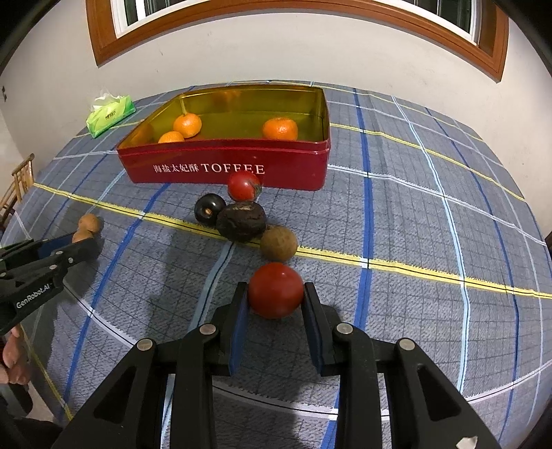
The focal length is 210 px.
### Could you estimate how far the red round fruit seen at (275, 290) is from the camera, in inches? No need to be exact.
4 in

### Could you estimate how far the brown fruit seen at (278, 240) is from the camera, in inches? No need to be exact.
6 in

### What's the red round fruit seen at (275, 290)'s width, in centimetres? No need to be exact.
3 cm

